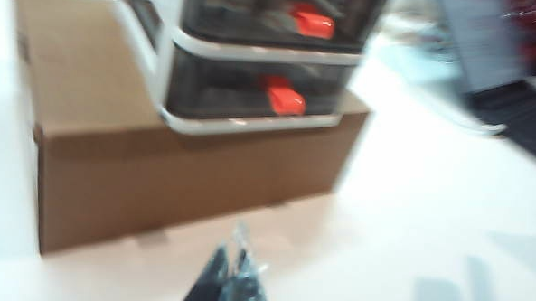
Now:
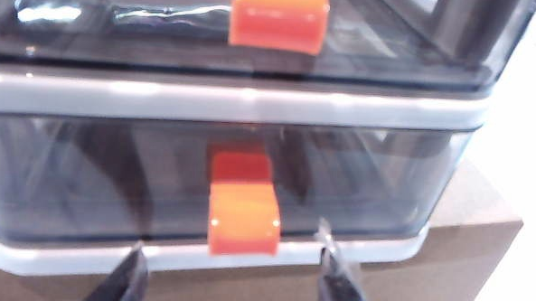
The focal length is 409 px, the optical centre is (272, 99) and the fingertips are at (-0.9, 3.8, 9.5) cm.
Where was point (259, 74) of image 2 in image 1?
[296, 44]
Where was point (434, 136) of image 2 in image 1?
[343, 69]
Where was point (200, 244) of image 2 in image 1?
[260, 116]
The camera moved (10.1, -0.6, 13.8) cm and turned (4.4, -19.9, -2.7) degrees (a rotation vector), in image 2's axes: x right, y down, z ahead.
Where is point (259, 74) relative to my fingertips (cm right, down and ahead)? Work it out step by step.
Match in image 1: (296, 44)
Lens distortion: small
Corrected for the turn = (296, 44) rotated by (-4.4, 19.9, 2.7) degrees = (449, 77)
Disparity in x = 449 - 259 = 190 px
Pixels from centre = 449 - 272 = 177 px
Depth = (focal length · move right - pixels from centre · move ahead) / disparity = (409 · 10.1 - 177 · 13.8) / 190 = (4130.9 - 2442.6) / 190 = 1688.3 / 190 = 8.9 cm
Right of the camera = (x - centre x) · depth / focal length = (259 - 272) · 8.9 / 409 = -0.3 cm
Down from the camera = (y - centre y) · depth / focal length = (74 - 99) · 8.9 / 409 = -0.5 cm
From the fingertips = (right, down, depth) - fingertips = (-0.3, -0.5, 8.9) - (-0.9, 3.8, 9.5) = (0.6, -4.3, -0.6) cm
If I closed now, would that point be between the fingertips? no
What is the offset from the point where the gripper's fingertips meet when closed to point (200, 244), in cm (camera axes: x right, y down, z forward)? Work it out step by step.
Match in image 1: (260, 116)
Lens distortion: small
Corrected for the turn = (260, 116) rotated by (-4.4, 19.9, 2.7) degrees = (405, 153)
Disparity in x = 405 - 200 = 205 px
Pixels from centre = 405 - 272 = 133 px
Depth = (focal length · move right - pixels from centre · move ahead) / disparity = (409 · 10.1 - 133 · 13.8) / 205 = (4130.9 - 1835.4) / 205 = 2295.5 / 205 = 11.2 cm
Right of the camera = (x - centre x) · depth / focal length = (200 - 272) · 11.2 / 409 = -2.0 cm
Down from the camera = (y - centre y) · depth / focal length = (244 - 99) · 11.2 / 409 = 4.0 cm
From the fingertips = (right, down, depth) - fingertips = (-2.0, 4.0, 11.2) - (-0.9, 3.8, 9.5) = (-1.1, 0.2, 1.7) cm
If I closed now, would that point be between the fingertips? maybe
